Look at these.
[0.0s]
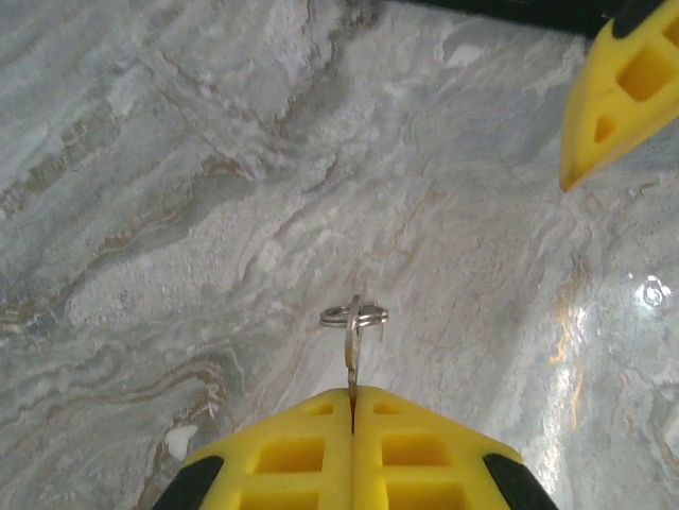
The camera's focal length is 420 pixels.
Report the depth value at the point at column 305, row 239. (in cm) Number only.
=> 30.1
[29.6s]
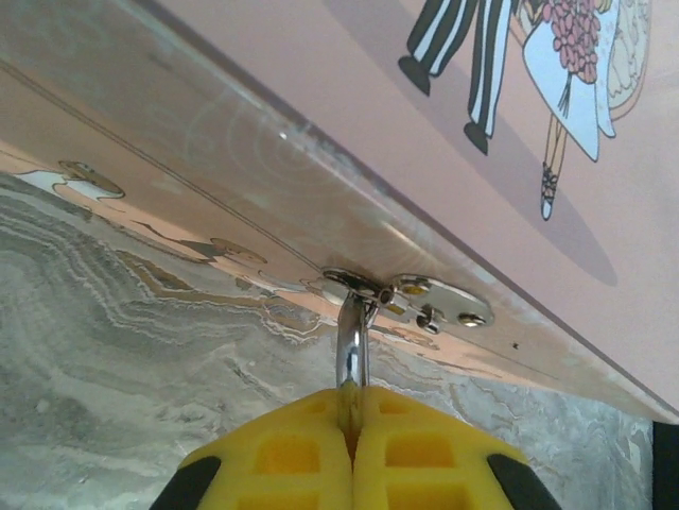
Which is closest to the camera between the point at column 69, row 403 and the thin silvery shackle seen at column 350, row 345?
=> thin silvery shackle seen at column 350, row 345
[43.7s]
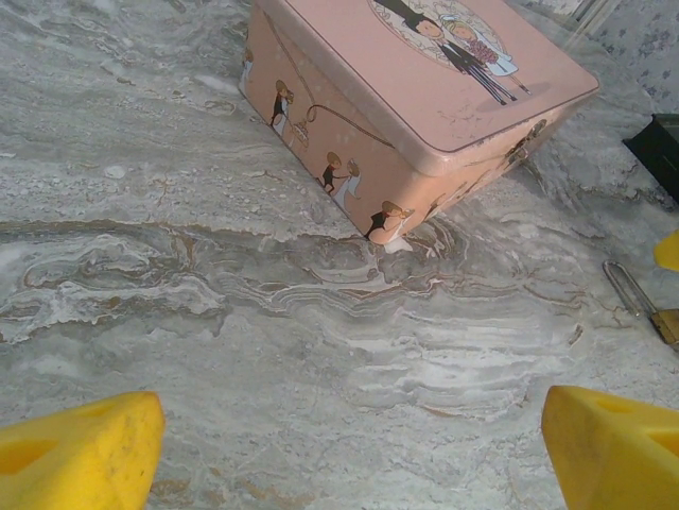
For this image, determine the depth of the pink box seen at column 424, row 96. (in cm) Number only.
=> 22.7
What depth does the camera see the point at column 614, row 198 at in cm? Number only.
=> 42.0
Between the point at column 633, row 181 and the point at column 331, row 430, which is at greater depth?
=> point at column 633, row 181
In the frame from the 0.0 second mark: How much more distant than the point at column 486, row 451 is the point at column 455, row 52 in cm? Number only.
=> 27.9
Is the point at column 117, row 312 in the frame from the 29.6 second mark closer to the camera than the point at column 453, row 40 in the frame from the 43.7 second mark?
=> Yes
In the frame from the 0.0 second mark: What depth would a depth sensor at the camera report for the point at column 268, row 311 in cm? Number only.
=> 28.6
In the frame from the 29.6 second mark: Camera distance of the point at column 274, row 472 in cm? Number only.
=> 6.7
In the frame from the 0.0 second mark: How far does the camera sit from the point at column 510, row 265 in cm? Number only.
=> 28.6
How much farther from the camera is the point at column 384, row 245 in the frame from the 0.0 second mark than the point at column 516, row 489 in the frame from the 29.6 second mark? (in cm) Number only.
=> 24.1
